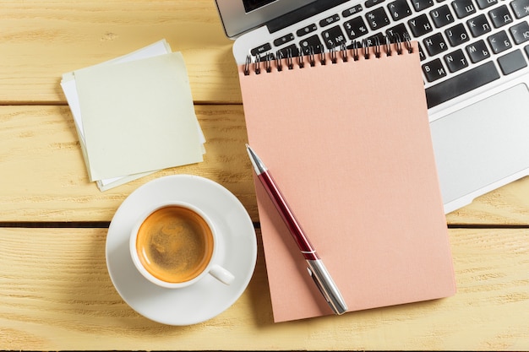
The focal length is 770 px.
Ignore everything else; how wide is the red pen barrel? 0.3 inches
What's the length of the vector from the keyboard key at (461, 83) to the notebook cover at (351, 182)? 4.4 inches
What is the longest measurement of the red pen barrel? 3.0 inches
